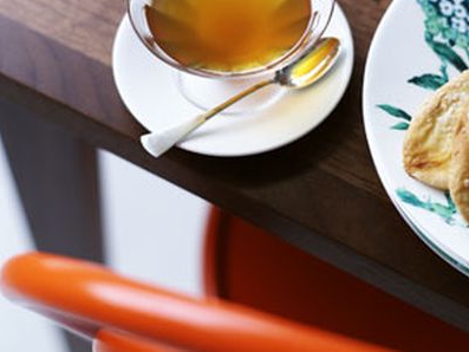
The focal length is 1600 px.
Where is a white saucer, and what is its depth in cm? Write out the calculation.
Position in the image: (226, 129)
Opposite edges: (119, 93), (334, 105)
Apparent size = √((334 - 119)² + (105 - 93)²) = 215 px
True size ≈ 13.1 cm
Depth = focal length · true size / apparent size = 1600 · 13.1 / 215 = 97.5 cm
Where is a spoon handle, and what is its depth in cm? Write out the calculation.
Position in the image: (188, 126)
Opposite edges: (145, 149), (272, 80)
Apparent size = √((272 - 145)² + (149 - 80)²) = 145 px
True size ≈ 8.5 cm
Depth = focal length · true size / apparent size = 1600 · 8.5 / 145 = 93.8 cm
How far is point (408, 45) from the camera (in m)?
0.964
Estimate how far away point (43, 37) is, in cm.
100.9
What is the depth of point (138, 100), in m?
0.975
